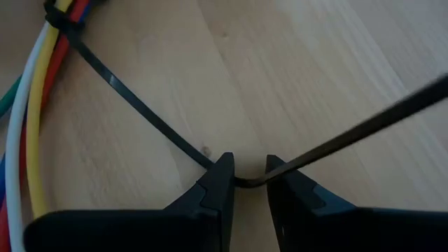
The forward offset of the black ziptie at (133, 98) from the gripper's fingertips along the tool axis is 2.2 centimeters.
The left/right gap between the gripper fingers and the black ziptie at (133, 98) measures 6.0 centimeters left.
